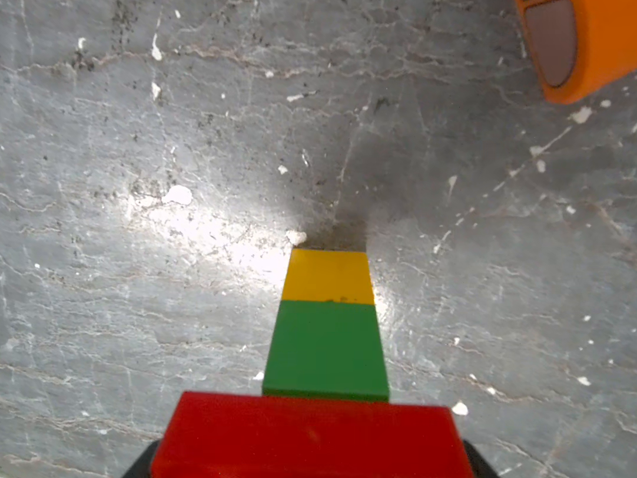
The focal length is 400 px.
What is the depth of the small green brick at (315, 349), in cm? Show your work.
Real size ≈ 3.2 cm
Endpoints: (270, 347), (383, 353)
Size in the image = √((383 − 270)² + (353 − 347)²) = 113 px
Depth = focal length × real size / size in the image = 400 × 3.2 / 113 = 11.3 cm
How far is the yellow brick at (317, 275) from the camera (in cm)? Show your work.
Real size ≈ 3.1 cm
Endpoints: (286, 274), (369, 278)
Size in the image = √((369 − 286)² + (278 − 274)²) = 83 px
Depth = focal length × real size / size in the image = 400 × 3.1 / 83 = 14.9 cm
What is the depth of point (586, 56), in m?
0.106
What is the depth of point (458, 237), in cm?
16.1
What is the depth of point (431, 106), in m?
0.144
